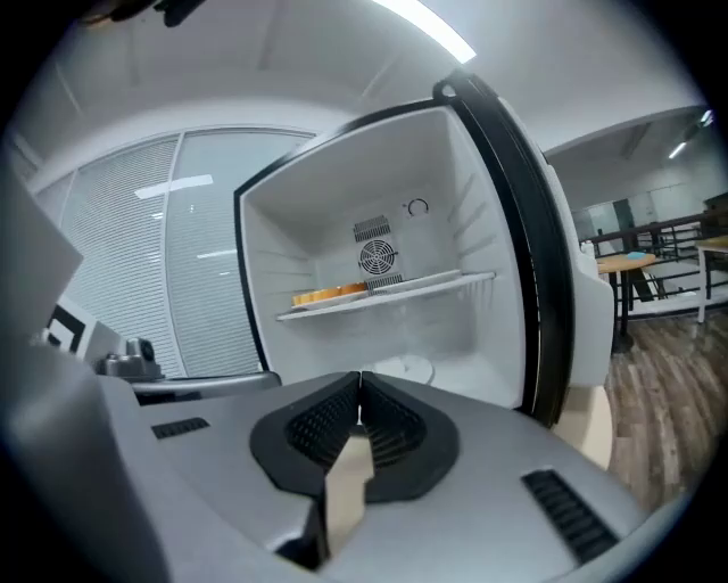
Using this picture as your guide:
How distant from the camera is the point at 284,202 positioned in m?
0.302

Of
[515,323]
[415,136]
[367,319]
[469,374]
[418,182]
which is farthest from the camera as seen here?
[367,319]

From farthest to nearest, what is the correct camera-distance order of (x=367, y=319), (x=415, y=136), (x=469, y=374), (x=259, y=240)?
(x=367, y=319) > (x=259, y=240) > (x=469, y=374) > (x=415, y=136)

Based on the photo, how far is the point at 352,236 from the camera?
0.423 m

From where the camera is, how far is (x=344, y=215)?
1.380ft

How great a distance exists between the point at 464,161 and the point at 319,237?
0.373 m

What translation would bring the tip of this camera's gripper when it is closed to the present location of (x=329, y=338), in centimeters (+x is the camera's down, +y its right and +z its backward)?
(7.6, -8.3, -33.4)

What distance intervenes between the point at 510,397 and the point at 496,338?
0.287ft

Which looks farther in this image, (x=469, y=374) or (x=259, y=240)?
(x=259, y=240)

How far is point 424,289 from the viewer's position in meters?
0.221

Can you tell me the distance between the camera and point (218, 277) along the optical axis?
0.793 meters

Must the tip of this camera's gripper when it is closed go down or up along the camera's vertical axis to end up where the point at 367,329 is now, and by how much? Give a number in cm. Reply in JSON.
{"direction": "down", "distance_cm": 4.8}

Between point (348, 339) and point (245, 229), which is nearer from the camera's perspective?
point (245, 229)

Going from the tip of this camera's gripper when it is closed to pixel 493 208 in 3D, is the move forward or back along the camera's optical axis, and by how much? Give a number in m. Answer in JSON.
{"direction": "forward", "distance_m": 0.053}

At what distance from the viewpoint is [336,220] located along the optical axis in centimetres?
42.9

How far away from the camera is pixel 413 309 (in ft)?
1.290

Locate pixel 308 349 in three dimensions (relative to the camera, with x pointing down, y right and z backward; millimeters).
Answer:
(132, -122, -362)

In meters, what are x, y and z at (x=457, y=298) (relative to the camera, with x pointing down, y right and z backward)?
(0.020, 0.214, -0.361)

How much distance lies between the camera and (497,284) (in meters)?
0.190

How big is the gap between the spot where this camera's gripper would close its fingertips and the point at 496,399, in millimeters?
226

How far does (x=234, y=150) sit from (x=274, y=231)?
126.6 centimetres

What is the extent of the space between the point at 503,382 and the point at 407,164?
15.55 inches

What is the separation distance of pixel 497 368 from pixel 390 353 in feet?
0.803

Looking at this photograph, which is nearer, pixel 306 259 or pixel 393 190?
pixel 393 190

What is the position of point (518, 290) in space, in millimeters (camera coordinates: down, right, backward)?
(1, 174, -155)

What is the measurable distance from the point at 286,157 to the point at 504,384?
0.483m

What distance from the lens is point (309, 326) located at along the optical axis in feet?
1.259
